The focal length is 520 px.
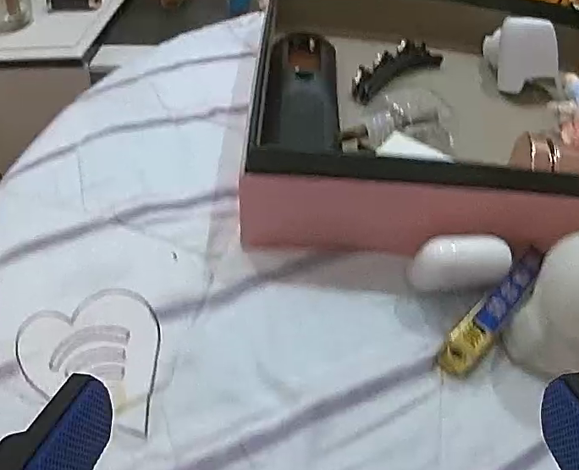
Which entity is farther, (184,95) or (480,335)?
(184,95)

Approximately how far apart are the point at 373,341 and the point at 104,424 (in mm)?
135

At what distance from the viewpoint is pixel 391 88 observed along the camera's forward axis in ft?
1.127

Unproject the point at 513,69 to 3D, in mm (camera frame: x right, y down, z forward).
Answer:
(160, -119, 338)

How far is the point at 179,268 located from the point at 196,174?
6.4cm

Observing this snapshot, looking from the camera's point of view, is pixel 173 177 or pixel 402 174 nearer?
pixel 402 174

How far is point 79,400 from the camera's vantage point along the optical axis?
0.319 feet

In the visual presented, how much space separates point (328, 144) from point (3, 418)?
20.9 cm

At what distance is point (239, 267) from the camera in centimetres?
23.8

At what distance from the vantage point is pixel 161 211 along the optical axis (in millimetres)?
256

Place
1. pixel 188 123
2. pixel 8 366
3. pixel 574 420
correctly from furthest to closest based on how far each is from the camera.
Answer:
1. pixel 188 123
2. pixel 8 366
3. pixel 574 420

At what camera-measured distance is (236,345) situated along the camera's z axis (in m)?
0.210

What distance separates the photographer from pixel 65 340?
0.203m

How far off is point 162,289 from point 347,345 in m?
0.084

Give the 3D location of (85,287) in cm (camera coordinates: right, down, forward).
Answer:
(-9.2, 2.4, 22.2)

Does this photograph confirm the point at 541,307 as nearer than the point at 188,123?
Yes

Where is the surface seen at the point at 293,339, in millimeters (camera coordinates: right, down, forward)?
(1, 43, 215)

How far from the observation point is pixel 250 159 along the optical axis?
0.698 feet

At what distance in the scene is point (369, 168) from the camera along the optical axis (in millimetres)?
214

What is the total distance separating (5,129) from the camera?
3.332 feet

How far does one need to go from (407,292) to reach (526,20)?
0.771 feet

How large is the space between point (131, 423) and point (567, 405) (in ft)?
0.502

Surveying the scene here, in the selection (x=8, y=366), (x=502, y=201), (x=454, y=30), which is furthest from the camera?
(x=454, y=30)
